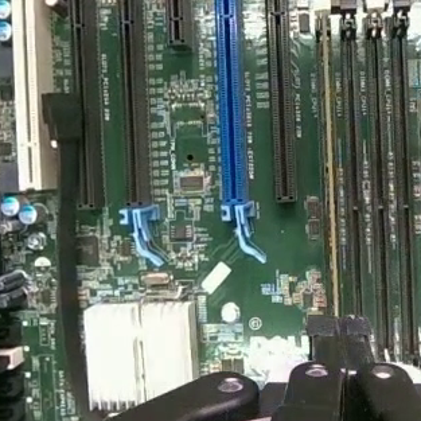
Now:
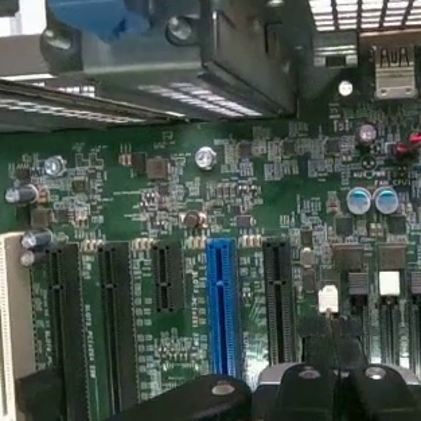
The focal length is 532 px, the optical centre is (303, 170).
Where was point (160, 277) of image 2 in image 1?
[173, 12]
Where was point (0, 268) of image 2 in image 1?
[27, 5]
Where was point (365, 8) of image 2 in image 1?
out of view
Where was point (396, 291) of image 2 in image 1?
[380, 7]
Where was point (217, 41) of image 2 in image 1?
out of view
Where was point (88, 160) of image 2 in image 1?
out of view
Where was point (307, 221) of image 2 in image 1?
out of view
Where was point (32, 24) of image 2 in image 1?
out of view
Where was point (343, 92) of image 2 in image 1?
out of view
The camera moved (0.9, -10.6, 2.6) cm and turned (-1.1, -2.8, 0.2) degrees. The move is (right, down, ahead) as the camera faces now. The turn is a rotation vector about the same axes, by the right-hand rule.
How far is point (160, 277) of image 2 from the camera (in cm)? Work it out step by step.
Same point in image 1: (173, 12)
Lens distortion: small
With the camera's turn undone = (173, 12) rotated by (1.1, 2.8, -0.2) degrees = (199, 3)
Disparity in y = 3 − 277 = -274 px
Pixels from centre = 3 − 170 = -167 px
Depth = (focal length × move down − pixels from centre × move ahead) ÷ disparity = (532 × (-10.6) − (-167) × 2.6) ÷ (-274) = (-5639.2 − (-434.2)) ÷ (-274) = -5205 ÷ (-274) = 19.0 cm
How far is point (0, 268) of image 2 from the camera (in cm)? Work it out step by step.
Same point in image 1: (27, 5)
Lens distortion: too large to triangulate
Estimated depth ≈ 18.9 cm
